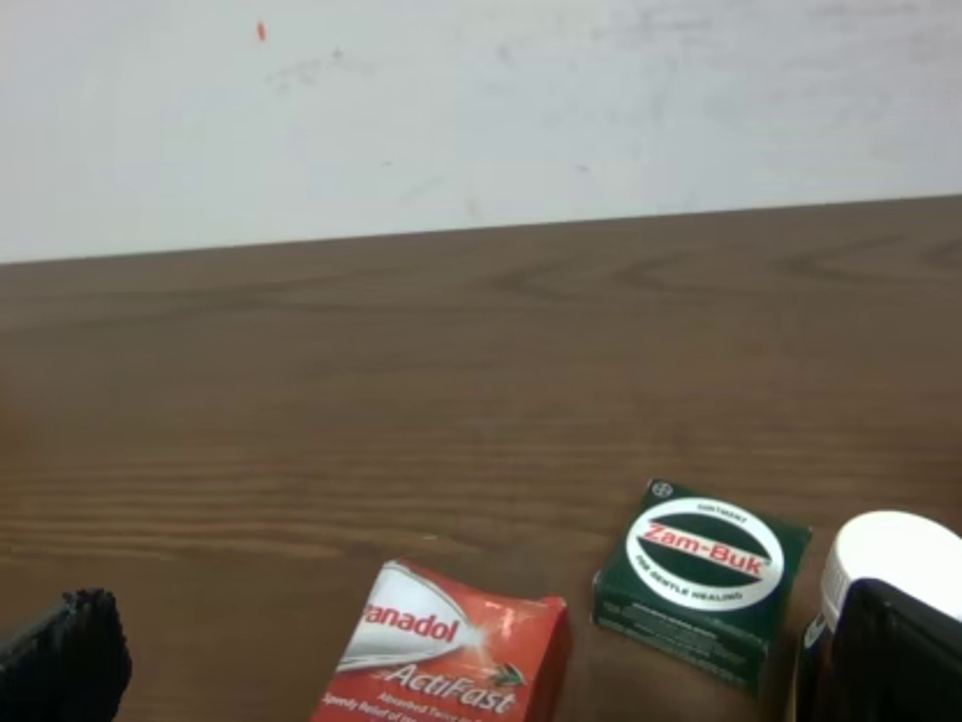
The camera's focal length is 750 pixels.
<question>If you numbered the red Panadol packet seen at x=442, y=690 and the white cap seen at x=896, y=549 from left to right, which would get number 1: the red Panadol packet seen at x=442, y=690 or the white cap seen at x=896, y=549?</question>
<answer>the red Panadol packet</answer>
<question>If this shot were displayed unmirrored, unlike a selfie preview, is the red Panadol packet seen at x=442, y=690 on the right or left of the white cap seen at x=896, y=549?</question>
<answer>left</answer>
<question>Which way should the green Zam-Buk box seen at x=694, y=579 slide to reach the farther side edge of the photo, left or right?</question>
<answer>left</answer>
